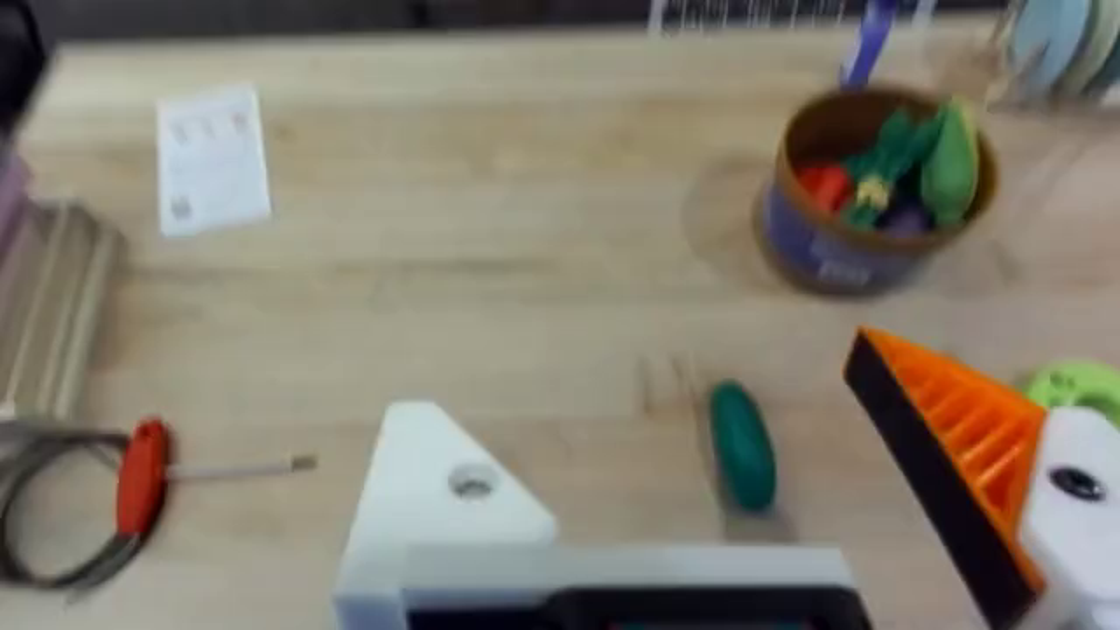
Between the paper slip at x=216, y=158 and the vegetable at x=741, y=445, how far is it? Measure in mm. Digits only.
Answer:
514
How wide does the vegetable measure? Measure in mm. Digits only.
Answer:
36
How much does the vegetable measure along its longest side? Measure in mm. Digits only.
Answer:
85
Between the paper slip and the vegetable, which is nearer the lens?
Answer:
vegetable
